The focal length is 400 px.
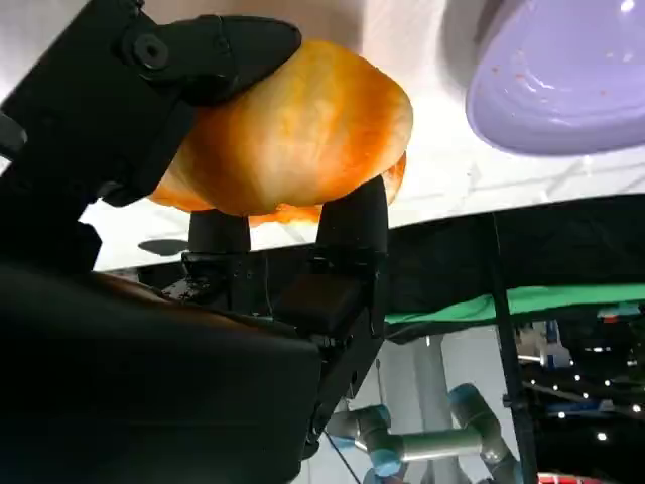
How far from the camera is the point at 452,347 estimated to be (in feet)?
4.90

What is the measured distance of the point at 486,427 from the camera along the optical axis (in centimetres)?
120.4

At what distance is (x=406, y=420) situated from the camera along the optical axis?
1448 millimetres

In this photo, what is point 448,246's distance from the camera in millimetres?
751

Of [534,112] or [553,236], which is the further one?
[553,236]

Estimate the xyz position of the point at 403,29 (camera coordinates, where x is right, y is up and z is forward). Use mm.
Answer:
(32, 87, 157)

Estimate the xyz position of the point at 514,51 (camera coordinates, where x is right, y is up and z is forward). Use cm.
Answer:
(8.2, 8.3, 16.7)

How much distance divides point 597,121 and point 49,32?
0.878 feet

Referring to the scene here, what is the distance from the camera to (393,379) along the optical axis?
4.889ft

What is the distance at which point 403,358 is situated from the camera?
59.24 inches

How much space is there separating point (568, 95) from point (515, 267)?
57.8 centimetres

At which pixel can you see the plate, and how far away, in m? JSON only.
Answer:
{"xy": [564, 82], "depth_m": 0.195}

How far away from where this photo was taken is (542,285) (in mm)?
708

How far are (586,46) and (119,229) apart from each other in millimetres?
389

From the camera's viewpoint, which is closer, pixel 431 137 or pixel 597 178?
pixel 431 137

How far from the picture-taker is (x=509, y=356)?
696mm

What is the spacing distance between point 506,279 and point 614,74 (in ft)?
1.90

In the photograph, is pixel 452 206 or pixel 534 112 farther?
pixel 452 206
